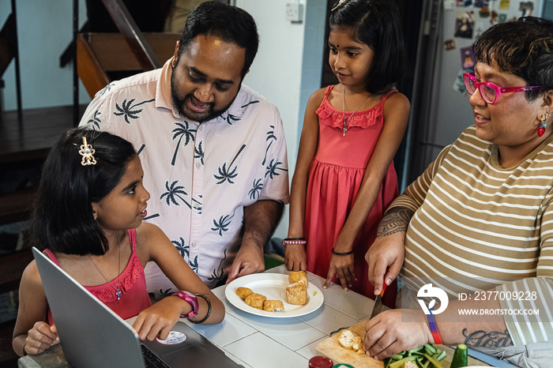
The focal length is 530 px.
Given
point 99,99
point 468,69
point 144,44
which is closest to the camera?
point 99,99

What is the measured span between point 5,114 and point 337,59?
11.0 feet

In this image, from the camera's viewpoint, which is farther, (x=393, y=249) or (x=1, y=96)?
(x=1, y=96)

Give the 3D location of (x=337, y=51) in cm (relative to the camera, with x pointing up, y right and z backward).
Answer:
(45, 21, -181)

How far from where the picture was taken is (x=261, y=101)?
193cm

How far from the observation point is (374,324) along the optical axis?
3.89 feet

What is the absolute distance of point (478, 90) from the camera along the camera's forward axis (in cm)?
134

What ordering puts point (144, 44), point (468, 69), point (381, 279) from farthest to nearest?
point (468, 69) > point (144, 44) > point (381, 279)

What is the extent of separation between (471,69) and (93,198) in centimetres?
328

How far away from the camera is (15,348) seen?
1.36 m

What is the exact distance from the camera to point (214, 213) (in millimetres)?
1788

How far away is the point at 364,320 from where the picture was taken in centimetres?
134

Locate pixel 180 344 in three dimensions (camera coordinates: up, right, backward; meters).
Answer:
(-0.36, -0.22, -1.19)

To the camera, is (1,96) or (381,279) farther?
(1,96)

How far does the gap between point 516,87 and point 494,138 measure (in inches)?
5.6

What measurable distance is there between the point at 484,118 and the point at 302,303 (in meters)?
0.67

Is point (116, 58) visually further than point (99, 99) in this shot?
Yes

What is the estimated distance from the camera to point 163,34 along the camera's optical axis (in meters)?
3.49

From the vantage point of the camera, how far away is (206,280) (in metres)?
1.84

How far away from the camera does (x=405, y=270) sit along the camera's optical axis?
4.83 ft

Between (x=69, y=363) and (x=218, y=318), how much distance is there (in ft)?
1.15

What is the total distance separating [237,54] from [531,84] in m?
0.83

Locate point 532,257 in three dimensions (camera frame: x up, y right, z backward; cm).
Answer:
(-17, 59, -123)
